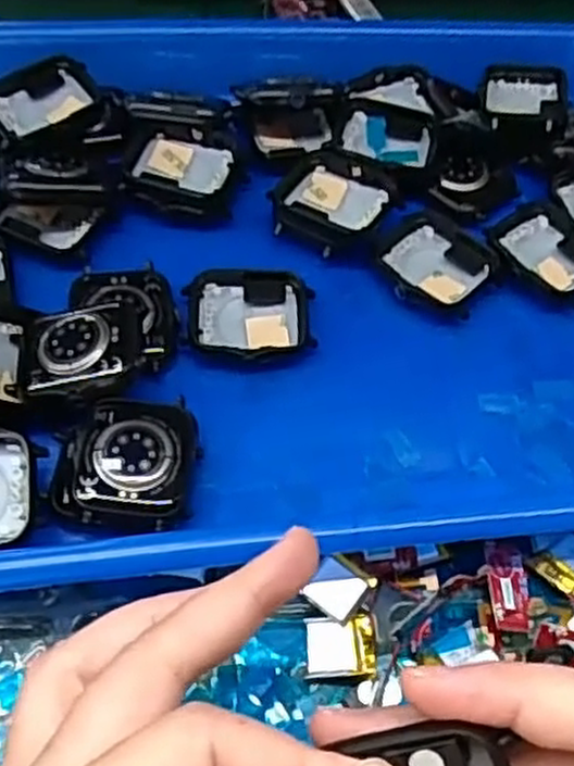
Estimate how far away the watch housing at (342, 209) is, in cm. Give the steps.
Edge pixels: (364, 160), (301, 238)
Actual span ~ 3.9 cm
Span in pixels = sqrt((364 - 301)**2 + (238 - 160)**2) = 100 px
Focal length ~ 840 px
Depth = focal length * actual span / span in pixels = 840 * 3.9 / 100 = 32.8 cm
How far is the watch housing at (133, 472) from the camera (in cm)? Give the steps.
Edge pixels: (55, 468), (195, 468)
Actual span ~ 4.4 cm
Span in pixels = 195 - 55 = 140 px
Depth = focal length * actual span / span in pixels = 840 * 4.4 / 140 = 26.4 cm
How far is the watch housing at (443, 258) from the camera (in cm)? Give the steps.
Edge pixels: (390, 229), (479, 294)
Actual span ~ 4.2 cm
Span in pixels = sqrt((479 - 390)**2 + (294 - 229)**2) = 110 px
Depth = focal length * actual span / span in pixels = 840 * 4.2 / 110 = 32.1 cm
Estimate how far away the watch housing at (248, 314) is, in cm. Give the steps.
Edge pixels: (187, 314), (309, 314)
Actual span ~ 4.4 cm
Span in pixels = 309 - 187 = 122 px
Depth = focal length * actual span / span in pixels = 840 * 4.4 / 122 = 30.3 cm
